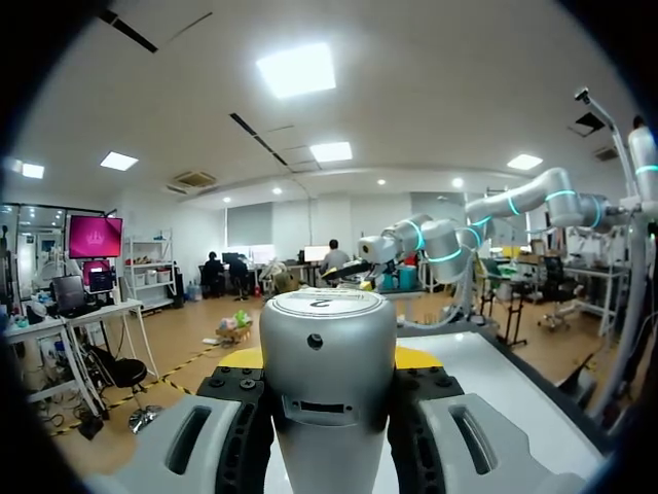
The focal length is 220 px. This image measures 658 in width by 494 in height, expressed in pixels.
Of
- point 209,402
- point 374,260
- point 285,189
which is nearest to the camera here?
point 209,402

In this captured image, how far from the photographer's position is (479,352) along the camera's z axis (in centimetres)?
49.0

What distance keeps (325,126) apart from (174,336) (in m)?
3.455

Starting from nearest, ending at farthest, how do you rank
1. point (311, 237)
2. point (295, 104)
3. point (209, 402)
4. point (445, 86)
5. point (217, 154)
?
1. point (209, 402)
2. point (445, 86)
3. point (295, 104)
4. point (217, 154)
5. point (311, 237)

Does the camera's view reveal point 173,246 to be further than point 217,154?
Yes

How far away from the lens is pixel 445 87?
57.80 inches

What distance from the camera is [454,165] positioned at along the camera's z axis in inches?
135.80

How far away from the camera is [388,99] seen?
1.819m

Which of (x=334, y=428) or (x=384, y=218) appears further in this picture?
(x=384, y=218)

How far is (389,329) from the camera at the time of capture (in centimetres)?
7.2

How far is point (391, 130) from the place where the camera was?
2503 millimetres

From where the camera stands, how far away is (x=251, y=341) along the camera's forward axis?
7.957 feet

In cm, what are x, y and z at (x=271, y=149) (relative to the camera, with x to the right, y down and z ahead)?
(-93.6, -158.1, 290.5)

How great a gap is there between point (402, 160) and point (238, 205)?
4.184 metres

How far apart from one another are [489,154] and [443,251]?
12.216 ft

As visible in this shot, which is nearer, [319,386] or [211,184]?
[319,386]

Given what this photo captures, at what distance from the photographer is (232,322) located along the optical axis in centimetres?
236.1

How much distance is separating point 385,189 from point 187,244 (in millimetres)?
4958

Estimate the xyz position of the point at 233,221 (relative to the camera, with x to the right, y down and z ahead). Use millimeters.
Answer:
(-2668, -885, 5314)

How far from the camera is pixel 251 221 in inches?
208.13

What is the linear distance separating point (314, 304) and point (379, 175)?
14.258ft

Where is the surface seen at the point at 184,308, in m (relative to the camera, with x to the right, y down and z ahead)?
(-3.129, 1.110, 3.675)

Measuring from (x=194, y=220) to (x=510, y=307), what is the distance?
20.314ft
